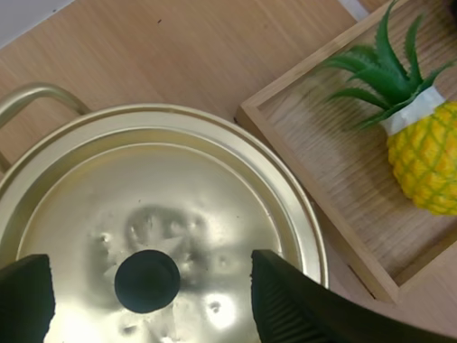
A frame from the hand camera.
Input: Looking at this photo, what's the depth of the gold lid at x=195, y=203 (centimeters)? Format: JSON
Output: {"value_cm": 17.3}
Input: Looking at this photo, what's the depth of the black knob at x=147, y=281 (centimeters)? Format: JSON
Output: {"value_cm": 14.1}
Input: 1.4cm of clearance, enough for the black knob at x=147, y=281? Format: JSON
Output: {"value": false}
